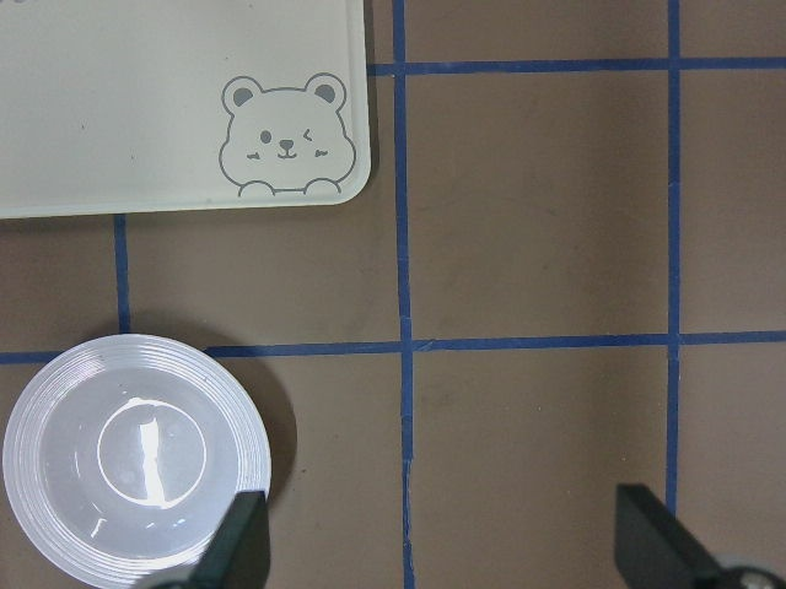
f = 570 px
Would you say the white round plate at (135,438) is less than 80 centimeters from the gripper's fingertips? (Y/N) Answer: Y
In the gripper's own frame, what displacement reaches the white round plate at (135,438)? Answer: 24.2 centimeters left, then 10.7 centimeters down, then 33.3 centimeters forward
